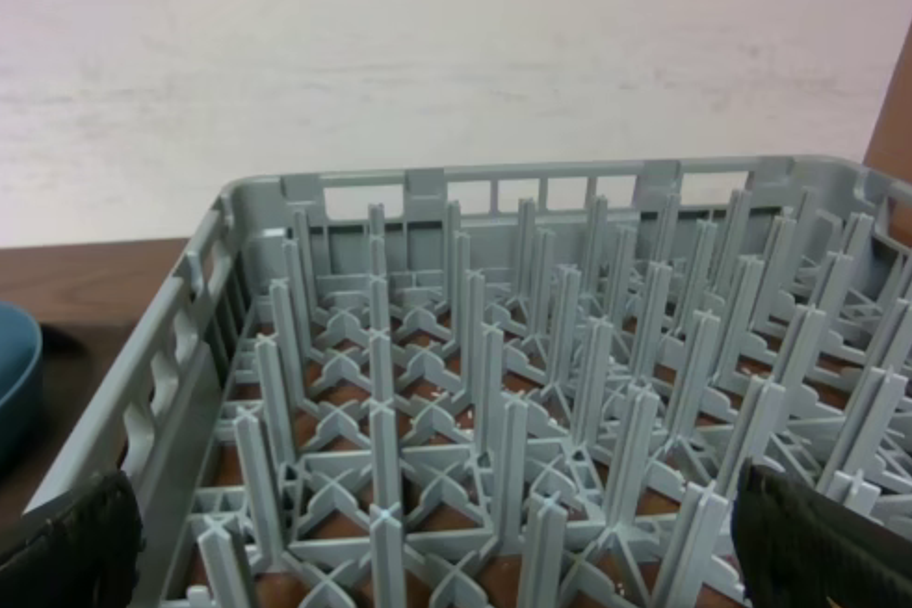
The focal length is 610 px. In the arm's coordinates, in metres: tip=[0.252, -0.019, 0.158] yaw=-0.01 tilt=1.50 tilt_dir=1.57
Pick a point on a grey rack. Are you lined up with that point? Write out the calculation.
Grey rack: at (439, 404)
Where the gripper would land if lowered vertically: below the image
Error right in the image ≈ 0.001 m
Error up in the image ≈ 0.211 m
Image right, in the arm's axes = (cos(yaw), sin(yaw)) = (cos(-0.01), sin(-0.01)) = (1.000, -0.010)
Image up, in the arm's axes = (-sin(yaw), cos(yaw)) = (0.010, 1.000)
Move = error right × image right + error up × image up = 0.001 × (1.000, -0.010) + 0.211 × (0.010, 1.000) = (0.003, 0.211) m
New position = tip + move = (0.252, -0.019) + (0.003, 0.211) = (0.255, 0.192) m
Distance to move = √(0.003² + 0.211²) = 0.211 m
Lined up (within 0.02 m)? 0.211 ≥ 0.02, so no
